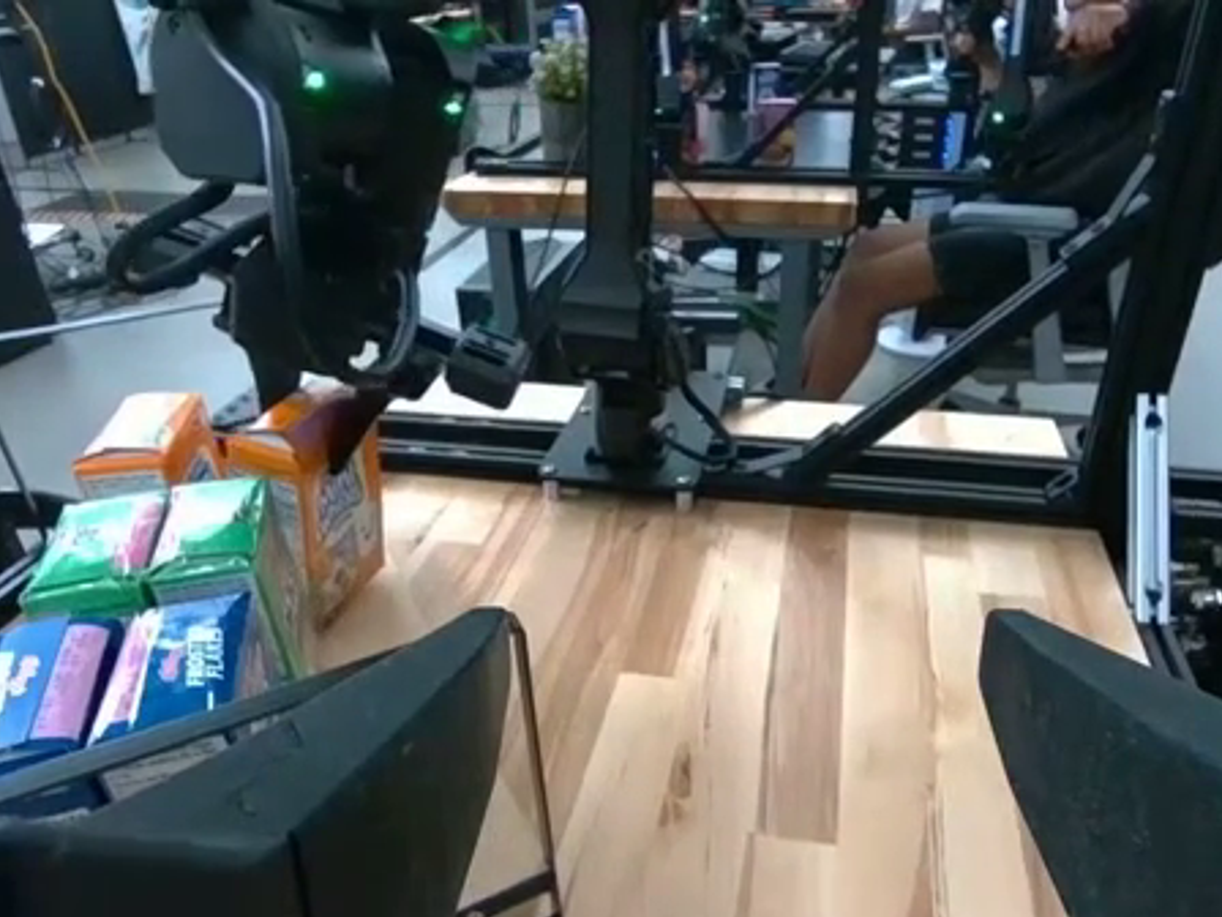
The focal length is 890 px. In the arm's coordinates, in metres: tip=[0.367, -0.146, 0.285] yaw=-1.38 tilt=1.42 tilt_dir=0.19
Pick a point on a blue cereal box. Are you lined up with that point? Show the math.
Blue cereal box: pixel (31, 700)
Where the gripper would land if it went straight down: below the image
Error right in the image ~ -0.215 m
Error up in the image ~ 0.125 m
Image right, in the arm's axes = (cos(yaw), sin(yaw)) = (cos(-1.38), sin(-1.38)) = (0.190, -0.982)
Image up, in the arm's axes = (-sin(yaw), cos(yaw)) = (0.982, 0.190)
Move = error right * image right + error up * image up = -0.215 * (0.190, -0.982) + 0.125 * (0.982, 0.190) = (0.082, 0.235) m
New position = tip + move = (0.367, -0.146) + (0.082, 0.235) = (0.449, 0.089) m
Length of the move = sqrt(0.082**2 + 0.235**2) = 0.249 m
Lined up (within 0.02 m)? 0.249 >= 0.02, so no
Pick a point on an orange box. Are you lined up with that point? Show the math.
Orange box: pixel (154, 451)
Where the gripper would land if it went straight down: below the image
Error right in the image ~ -0.264 m
Error up in the image ~ 0.295 m
Image right, in the arm's axes = (cos(yaw), sin(yaw)) = (cos(-1.38), sin(-1.38)) = (0.190, -0.982)
Image up, in the arm's axes = (-sin(yaw), cos(yaw)) = (0.982, 0.190)
Move = error right * image right + error up * image up = -0.264 * (0.190, -0.982) + 0.295 * (0.982, 0.190) = (0.240, 0.315) m
New position = tip + move = (0.367, -0.146) + (0.240, 0.315) = (0.607, 0.169) m
Length of the move = sqrt(0.240**2 + 0.315**2) = 0.396 m
Lined up (within 0.02 m)? 0.396 >= 0.02, so no
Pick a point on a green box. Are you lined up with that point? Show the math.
Green box: pixel (219, 544)
Where the gripper would land if it went straight down: below the image
Error right in the image ~ -0.197 m
Error up in the image ~ 0.218 m
Image right, in the arm's axes = (cos(yaw), sin(yaw)) = (cos(-1.38), sin(-1.38)) = (0.190, -0.982)
Image up, in the arm's axes = (-sin(yaw), cos(yaw)) = (0.982, 0.190)
Move = error right * image right + error up * image up = -0.197 * (0.190, -0.982) + 0.218 * (0.982, 0.190) = (0.177, 0.235) m
New position = tip + move = (0.367, -0.146) + (0.177, 0.235) = (0.544, 0.089) m
Length of the move = sqrt(0.177**2 + 0.235**2) = 0.294 m
Lined up (within 0.02 m)? 0.294 >= 0.02, so no
